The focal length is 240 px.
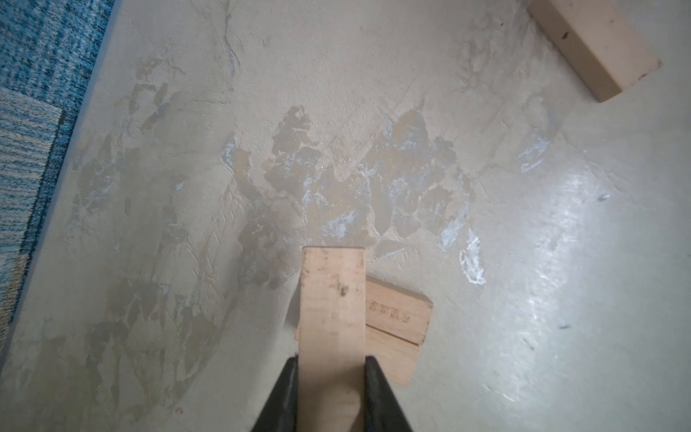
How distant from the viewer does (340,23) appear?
180 mm

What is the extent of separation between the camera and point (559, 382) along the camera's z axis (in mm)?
147

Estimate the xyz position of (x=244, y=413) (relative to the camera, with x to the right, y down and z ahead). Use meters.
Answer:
(-0.062, 0.138, 0.174)

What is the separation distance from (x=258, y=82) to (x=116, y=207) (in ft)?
0.498

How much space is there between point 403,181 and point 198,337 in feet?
0.608

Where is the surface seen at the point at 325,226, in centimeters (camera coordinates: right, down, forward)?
(-0.4, 1.3, 17.3)

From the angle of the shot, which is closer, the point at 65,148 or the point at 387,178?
the point at 387,178

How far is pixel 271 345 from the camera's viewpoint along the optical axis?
6.86 inches

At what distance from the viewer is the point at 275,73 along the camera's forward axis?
0.186m

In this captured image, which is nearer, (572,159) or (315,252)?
(315,252)

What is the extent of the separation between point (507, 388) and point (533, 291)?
0.192 feet

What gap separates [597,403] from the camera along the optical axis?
143mm

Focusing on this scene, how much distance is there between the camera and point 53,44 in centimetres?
20.9

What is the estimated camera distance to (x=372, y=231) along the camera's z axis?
0.552 ft

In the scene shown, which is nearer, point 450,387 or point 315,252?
point 315,252

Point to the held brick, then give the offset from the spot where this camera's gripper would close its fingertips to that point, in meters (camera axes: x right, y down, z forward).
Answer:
[332,299], offset (0.001, -0.019, -0.003)

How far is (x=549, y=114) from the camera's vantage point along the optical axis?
0.155 metres

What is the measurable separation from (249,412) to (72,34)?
338mm
